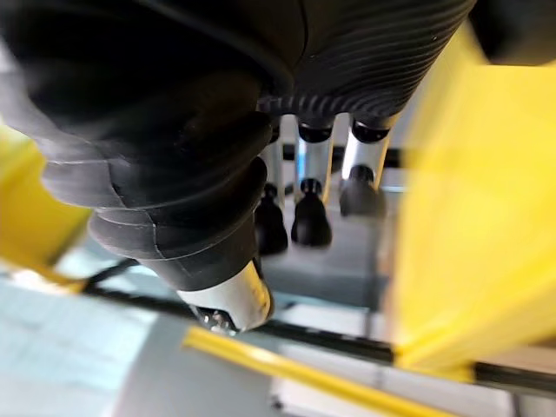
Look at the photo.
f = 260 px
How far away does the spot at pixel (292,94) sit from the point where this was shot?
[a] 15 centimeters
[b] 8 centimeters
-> b
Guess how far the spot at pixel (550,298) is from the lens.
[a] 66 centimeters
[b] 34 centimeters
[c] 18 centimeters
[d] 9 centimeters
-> c
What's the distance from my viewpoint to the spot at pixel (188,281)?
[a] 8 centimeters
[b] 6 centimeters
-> a
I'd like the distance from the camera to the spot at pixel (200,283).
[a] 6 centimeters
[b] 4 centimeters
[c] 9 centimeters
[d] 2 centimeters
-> c
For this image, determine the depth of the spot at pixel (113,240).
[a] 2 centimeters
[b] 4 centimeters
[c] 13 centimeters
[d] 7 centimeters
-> d
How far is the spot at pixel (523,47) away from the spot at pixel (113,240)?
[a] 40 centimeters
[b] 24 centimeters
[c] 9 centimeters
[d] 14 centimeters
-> d
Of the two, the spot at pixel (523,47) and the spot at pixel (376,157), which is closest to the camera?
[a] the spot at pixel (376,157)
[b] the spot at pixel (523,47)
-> b
